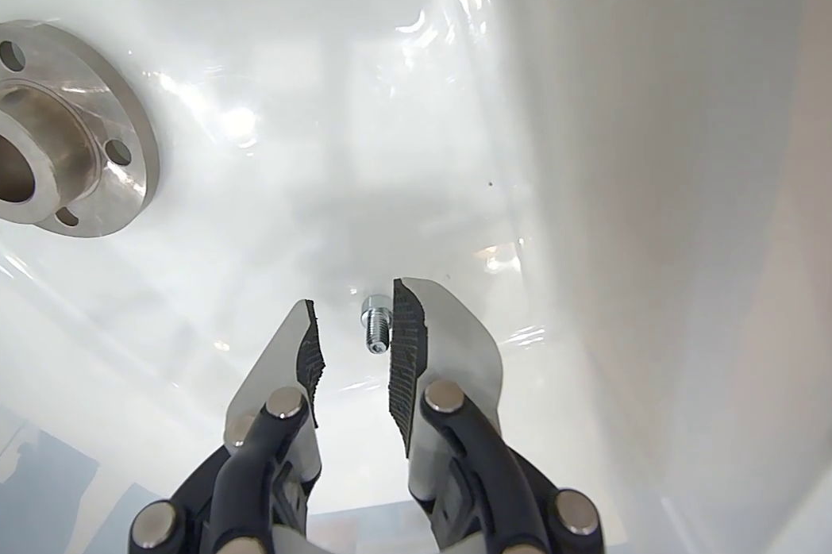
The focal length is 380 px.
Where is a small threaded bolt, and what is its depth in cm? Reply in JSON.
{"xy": [377, 308], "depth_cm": 13.9}
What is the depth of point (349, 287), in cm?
13.7
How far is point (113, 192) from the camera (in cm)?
10.5
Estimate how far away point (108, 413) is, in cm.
19.1
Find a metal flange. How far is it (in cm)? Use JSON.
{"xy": [42, 133], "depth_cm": 8.3}
